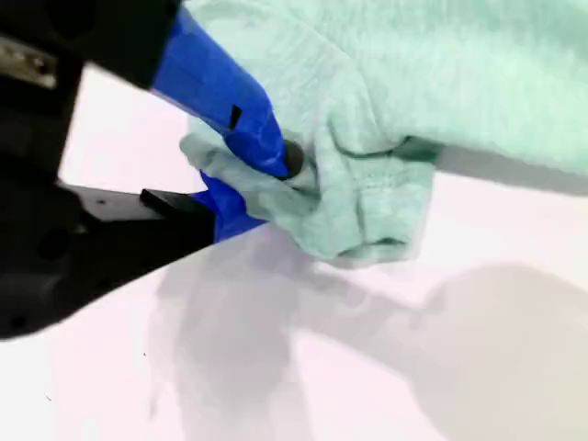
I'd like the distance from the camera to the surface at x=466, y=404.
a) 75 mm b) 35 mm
a
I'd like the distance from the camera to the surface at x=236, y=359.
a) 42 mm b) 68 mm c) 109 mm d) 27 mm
c
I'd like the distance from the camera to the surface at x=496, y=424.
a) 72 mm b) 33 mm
a
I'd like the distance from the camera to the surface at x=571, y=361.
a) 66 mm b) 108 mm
a
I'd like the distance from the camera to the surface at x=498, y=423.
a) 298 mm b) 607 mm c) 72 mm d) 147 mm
c
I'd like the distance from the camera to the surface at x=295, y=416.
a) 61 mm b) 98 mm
b
